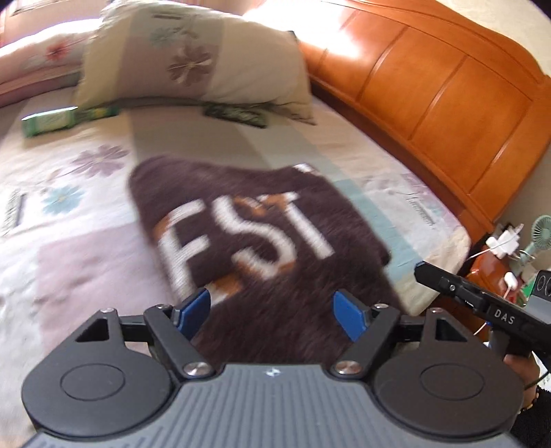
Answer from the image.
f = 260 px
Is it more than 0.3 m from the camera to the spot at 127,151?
Yep

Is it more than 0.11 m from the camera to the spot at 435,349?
Nope

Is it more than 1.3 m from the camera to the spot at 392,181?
Nope

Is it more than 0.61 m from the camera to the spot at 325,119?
Yep

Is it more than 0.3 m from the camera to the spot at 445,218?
Yep

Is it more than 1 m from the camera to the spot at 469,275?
Nope

